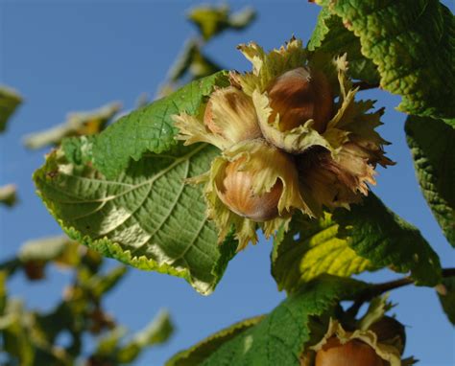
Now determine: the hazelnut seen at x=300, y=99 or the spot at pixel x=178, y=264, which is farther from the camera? the spot at pixel x=178, y=264
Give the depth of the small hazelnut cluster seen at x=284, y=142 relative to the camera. approx. 27.6 centimeters
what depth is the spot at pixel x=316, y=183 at approx. 28.1 centimeters
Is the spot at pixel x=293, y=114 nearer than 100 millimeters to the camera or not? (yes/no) no
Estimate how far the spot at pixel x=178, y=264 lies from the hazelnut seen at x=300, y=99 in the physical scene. approx. 9.7 centimeters
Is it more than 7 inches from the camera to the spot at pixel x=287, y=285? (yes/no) yes
